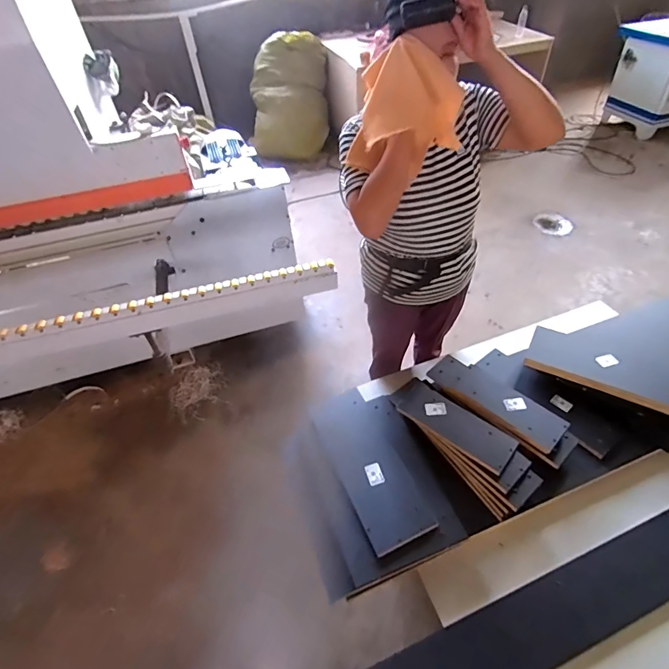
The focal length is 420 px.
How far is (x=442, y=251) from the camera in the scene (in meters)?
1.21

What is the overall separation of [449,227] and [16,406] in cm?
223.3

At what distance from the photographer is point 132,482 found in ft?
6.24

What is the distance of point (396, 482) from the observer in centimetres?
124.2

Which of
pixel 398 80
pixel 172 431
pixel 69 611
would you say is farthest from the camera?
pixel 172 431

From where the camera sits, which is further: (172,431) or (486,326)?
(486,326)

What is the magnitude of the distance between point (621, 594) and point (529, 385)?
61.4 centimetres

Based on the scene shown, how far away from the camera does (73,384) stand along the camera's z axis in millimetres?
2236

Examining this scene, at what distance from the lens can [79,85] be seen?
5.357ft

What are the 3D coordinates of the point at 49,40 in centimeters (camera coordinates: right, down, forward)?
(-94.3, -97.8, 140.7)

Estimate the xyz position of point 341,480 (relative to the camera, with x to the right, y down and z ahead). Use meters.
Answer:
(0.022, 0.426, 1.253)

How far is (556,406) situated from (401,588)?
76.0cm

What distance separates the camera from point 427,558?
1.18 meters

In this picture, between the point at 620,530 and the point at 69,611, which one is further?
the point at 69,611

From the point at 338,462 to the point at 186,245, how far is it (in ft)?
3.68

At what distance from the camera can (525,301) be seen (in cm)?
245.1

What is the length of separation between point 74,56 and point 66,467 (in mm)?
1743

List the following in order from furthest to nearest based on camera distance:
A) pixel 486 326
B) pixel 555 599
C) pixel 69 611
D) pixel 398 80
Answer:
pixel 486 326
pixel 69 611
pixel 555 599
pixel 398 80

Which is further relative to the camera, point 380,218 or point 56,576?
point 56,576

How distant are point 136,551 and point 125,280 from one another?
1072 mm

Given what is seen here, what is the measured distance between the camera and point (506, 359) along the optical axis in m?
1.52

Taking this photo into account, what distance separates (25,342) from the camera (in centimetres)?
125.2

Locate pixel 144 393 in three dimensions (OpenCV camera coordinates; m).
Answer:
(-0.950, 0.295, 2.172)
